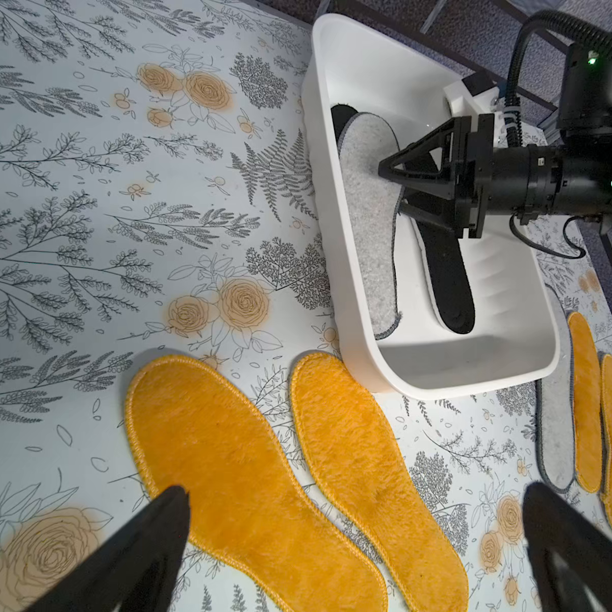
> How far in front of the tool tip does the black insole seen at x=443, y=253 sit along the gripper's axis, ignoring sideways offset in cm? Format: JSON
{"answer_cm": 31.4}
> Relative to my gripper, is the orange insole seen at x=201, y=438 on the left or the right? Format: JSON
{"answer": "left"}
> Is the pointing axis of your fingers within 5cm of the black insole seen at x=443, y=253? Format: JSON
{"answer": false}
